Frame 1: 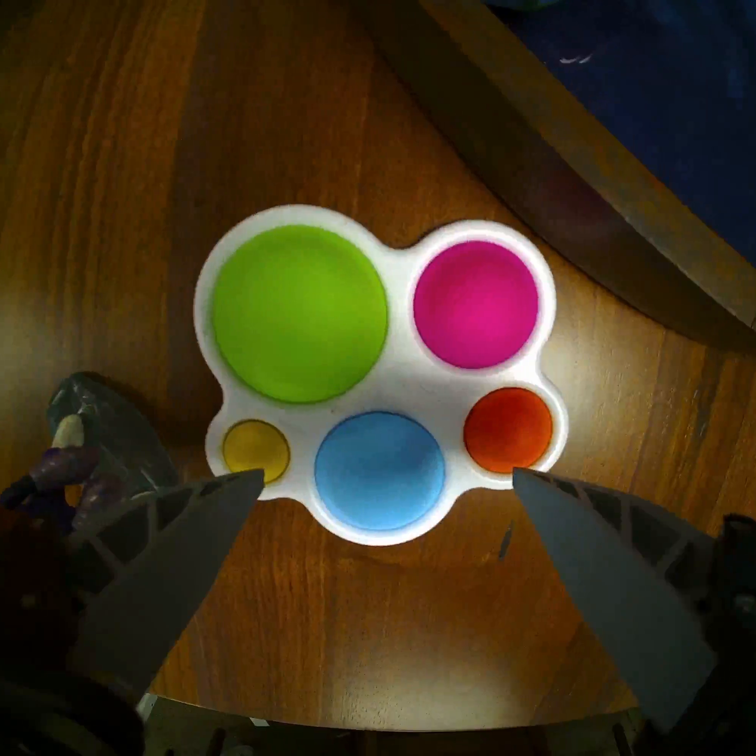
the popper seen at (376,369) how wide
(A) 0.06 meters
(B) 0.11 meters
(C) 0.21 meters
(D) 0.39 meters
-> B
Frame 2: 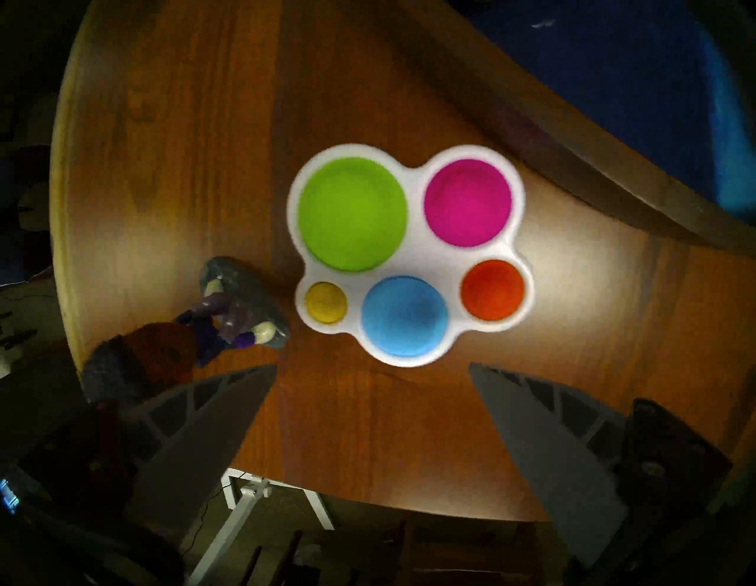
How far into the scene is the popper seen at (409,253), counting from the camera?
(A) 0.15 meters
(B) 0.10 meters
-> A
